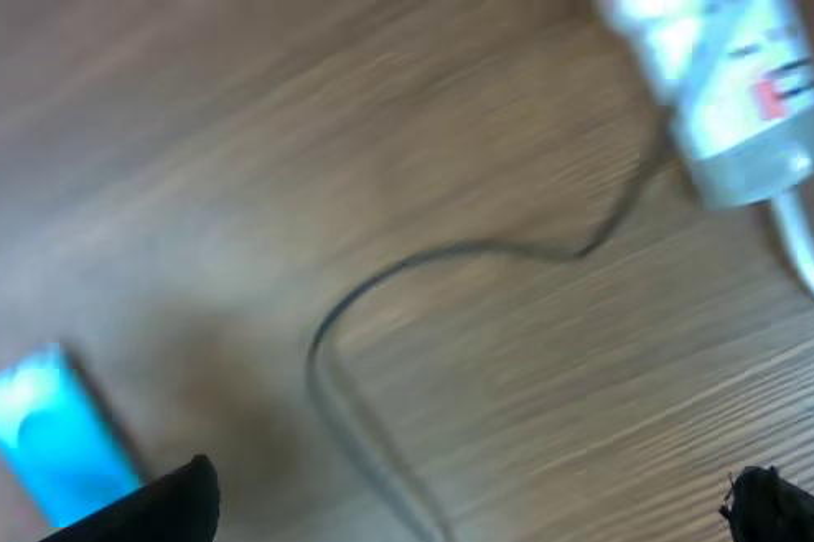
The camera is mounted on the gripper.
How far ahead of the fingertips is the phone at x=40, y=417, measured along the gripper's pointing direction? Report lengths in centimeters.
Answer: About 19.0 centimeters.
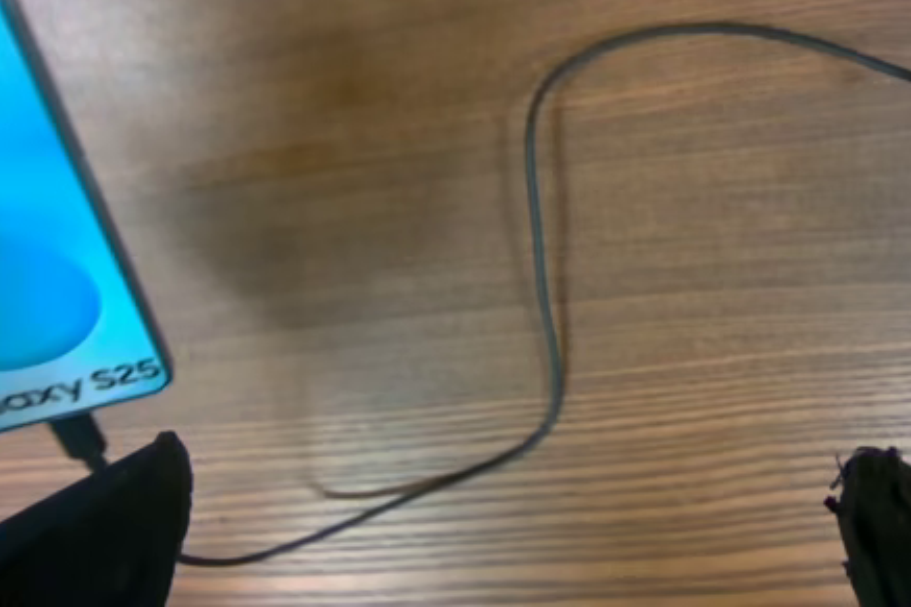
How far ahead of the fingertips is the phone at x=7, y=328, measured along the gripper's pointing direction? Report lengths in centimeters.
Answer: About 8.3 centimeters.
